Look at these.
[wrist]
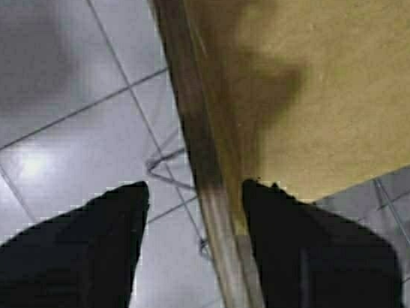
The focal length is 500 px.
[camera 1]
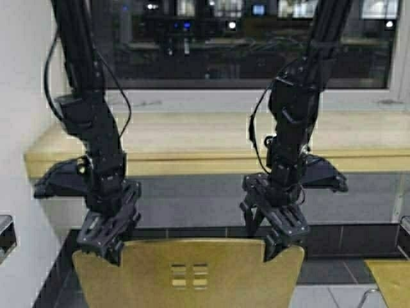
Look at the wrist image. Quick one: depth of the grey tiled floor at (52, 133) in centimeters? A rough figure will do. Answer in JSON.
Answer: {"estimate_cm": 88}
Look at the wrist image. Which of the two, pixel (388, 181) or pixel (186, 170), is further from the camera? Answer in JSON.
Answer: {"estimate": "pixel (388, 181)"}
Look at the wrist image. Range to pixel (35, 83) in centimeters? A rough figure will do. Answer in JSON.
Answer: {"estimate_cm": 84}
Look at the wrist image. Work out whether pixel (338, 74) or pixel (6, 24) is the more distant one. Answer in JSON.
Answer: {"estimate": "pixel (6, 24)"}
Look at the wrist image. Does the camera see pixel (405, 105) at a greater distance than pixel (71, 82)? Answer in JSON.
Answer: {"estimate": false}
